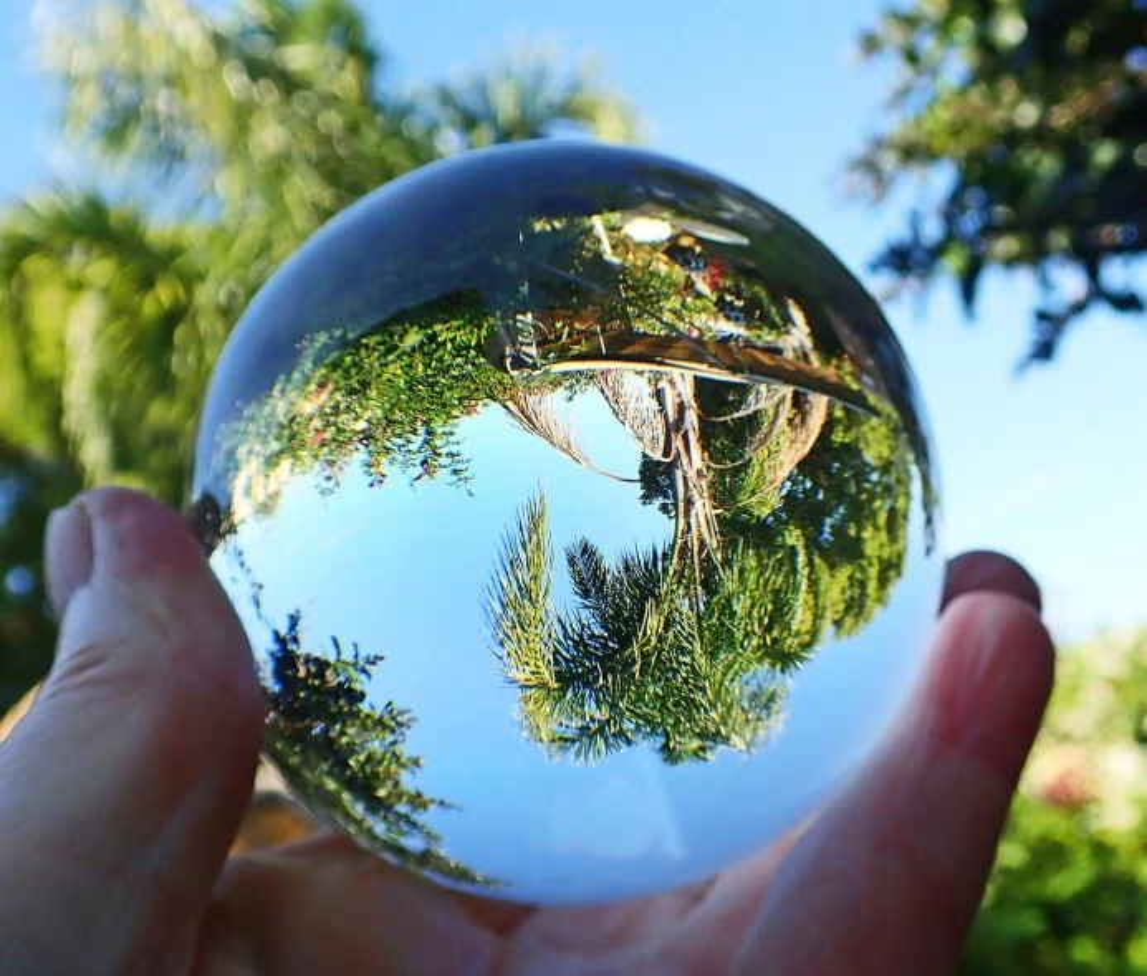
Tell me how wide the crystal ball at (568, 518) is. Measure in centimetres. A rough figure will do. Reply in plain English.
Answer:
For the crystal ball at (568, 518), the width is 8cm.
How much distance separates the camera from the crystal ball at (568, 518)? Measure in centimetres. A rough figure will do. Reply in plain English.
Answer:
The estimated depth of the crystal ball at (568, 518) from the camera is 15cm.
